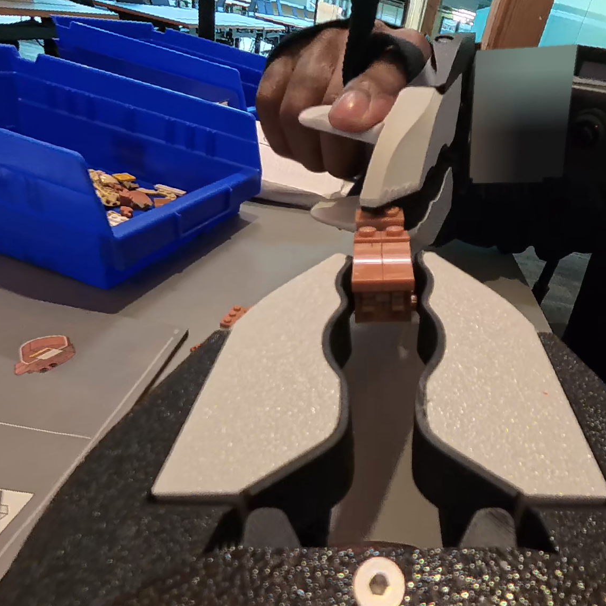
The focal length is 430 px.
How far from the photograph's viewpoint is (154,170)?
50.2 cm

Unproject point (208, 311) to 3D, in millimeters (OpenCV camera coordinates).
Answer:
(-63, 5, 335)

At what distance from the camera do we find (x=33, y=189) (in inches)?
12.03

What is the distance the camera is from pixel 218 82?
0.610 m

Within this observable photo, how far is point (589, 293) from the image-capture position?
1.171ft

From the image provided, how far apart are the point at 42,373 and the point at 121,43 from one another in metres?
0.551

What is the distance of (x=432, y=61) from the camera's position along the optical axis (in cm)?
17.0

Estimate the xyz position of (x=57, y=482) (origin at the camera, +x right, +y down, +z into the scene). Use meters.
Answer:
(-0.103, 0.078, 0.216)

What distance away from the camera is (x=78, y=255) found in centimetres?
32.7

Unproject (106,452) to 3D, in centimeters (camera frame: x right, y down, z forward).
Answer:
(-2.9, 2.3, 7.6)

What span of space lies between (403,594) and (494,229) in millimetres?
428

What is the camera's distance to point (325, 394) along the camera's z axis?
0.080 metres

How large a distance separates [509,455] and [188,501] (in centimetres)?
4.9

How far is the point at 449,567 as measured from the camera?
0.161ft

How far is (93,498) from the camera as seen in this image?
0.228 ft
